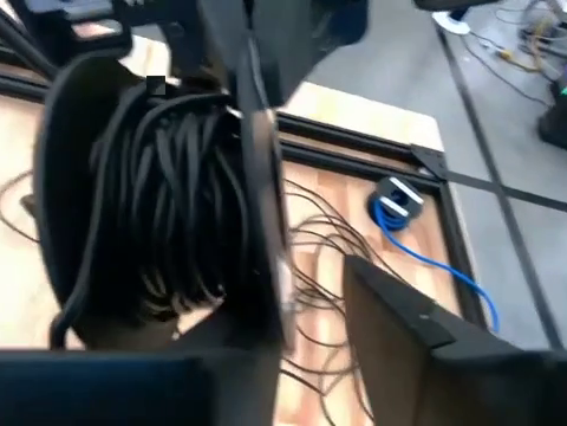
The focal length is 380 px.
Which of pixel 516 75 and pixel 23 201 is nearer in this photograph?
pixel 23 201

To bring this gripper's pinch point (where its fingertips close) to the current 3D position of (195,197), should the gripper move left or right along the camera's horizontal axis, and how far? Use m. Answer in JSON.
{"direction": "left", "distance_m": 0.029}

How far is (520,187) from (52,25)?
226.6 cm

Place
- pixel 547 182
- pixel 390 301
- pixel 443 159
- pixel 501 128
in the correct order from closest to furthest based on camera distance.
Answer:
pixel 390 301
pixel 443 159
pixel 547 182
pixel 501 128

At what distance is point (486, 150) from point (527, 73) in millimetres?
1171

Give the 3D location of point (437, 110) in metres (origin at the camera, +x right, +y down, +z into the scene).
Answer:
(0.877, -0.582, 2.164)

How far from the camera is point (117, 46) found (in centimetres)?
16.0

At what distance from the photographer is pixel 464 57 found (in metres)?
2.636

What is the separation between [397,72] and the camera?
89.67 inches

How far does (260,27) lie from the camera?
79 millimetres

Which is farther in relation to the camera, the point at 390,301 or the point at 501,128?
the point at 501,128

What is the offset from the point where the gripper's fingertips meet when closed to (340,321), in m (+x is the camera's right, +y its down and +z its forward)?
(0.054, 0.101, 0.311)

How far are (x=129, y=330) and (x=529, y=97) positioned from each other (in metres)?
3.105

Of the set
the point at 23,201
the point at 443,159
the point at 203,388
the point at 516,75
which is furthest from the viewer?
the point at 516,75

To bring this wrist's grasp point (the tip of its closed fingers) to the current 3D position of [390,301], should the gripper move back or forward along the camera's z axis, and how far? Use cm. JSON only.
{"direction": "back", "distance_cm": 3.4}

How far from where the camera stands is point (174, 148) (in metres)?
0.088

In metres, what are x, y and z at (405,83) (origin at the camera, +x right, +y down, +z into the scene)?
(0.719, -0.762, 2.234)

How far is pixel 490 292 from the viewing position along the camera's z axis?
60.25 inches

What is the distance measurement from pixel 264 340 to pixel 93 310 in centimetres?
4.1

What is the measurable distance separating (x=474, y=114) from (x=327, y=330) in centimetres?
224.9

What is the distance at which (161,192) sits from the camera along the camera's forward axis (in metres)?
0.086

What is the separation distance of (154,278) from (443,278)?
0.469 m

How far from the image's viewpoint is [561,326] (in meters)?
1.542

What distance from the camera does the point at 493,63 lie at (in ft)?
8.863

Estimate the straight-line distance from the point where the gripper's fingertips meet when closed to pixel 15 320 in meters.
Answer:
0.340

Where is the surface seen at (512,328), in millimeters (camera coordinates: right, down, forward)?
(878, 443, 1465)
